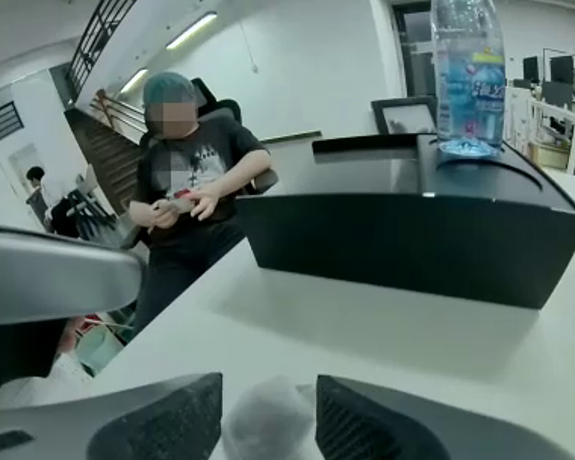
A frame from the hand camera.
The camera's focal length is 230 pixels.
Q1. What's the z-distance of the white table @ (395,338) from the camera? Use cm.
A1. 13.2

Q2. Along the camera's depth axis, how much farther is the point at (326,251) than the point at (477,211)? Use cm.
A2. 6.8

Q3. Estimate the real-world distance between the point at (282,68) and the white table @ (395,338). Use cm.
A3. 397.0

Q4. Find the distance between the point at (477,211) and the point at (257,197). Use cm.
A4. 14.7

